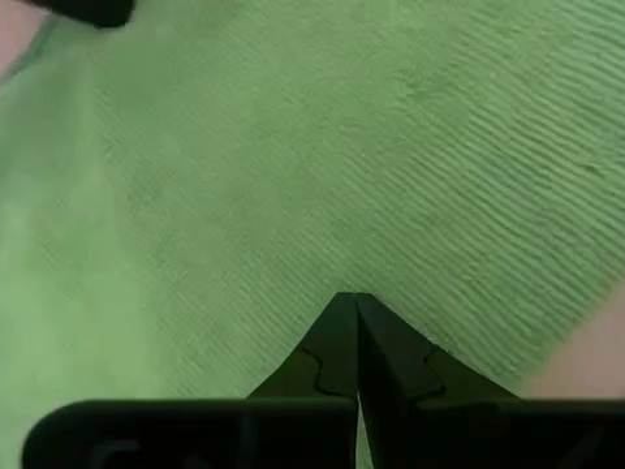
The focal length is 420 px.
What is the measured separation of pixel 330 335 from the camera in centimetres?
7.9

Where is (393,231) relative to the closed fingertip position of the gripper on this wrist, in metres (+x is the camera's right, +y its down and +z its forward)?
(0.010, -0.020, 0.011)

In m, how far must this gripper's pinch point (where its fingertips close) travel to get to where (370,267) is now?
0.02

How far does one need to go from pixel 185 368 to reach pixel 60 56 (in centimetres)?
12.8

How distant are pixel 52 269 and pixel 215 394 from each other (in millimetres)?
84

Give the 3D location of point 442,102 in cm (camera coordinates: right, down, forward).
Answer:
(3.6, -3.7, 11.7)

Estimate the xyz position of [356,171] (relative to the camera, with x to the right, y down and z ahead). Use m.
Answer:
(0.013, -0.019, 0.125)

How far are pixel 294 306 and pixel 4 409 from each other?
0.412 ft

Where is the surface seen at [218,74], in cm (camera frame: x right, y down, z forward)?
(-3.2, -5.5, 14.5)

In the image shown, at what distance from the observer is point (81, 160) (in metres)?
0.16

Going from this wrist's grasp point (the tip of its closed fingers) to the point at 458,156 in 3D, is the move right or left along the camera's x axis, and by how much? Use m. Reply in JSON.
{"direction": "right", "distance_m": 0.027}

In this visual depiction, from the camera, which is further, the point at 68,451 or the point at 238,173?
the point at 238,173

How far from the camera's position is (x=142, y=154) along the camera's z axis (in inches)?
6.11

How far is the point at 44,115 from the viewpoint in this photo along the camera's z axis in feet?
0.55

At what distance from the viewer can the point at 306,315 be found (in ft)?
0.43

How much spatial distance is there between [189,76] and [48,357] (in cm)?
11.8

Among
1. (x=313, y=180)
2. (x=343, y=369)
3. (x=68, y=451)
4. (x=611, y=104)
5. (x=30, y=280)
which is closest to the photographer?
(x=68, y=451)

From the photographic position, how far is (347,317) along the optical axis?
0.09m

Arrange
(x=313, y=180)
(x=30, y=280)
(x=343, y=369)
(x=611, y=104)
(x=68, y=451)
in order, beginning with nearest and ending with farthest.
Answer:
1. (x=68, y=451)
2. (x=343, y=369)
3. (x=611, y=104)
4. (x=313, y=180)
5. (x=30, y=280)

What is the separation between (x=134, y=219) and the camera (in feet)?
0.51

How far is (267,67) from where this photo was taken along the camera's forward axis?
5.40 inches

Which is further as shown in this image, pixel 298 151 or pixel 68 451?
pixel 298 151

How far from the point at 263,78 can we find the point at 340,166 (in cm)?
4.0

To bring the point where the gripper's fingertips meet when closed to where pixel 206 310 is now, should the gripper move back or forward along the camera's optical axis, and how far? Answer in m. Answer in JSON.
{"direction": "forward", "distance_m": 0.034}

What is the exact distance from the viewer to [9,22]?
0.542 ft

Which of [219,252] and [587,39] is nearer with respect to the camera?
[587,39]
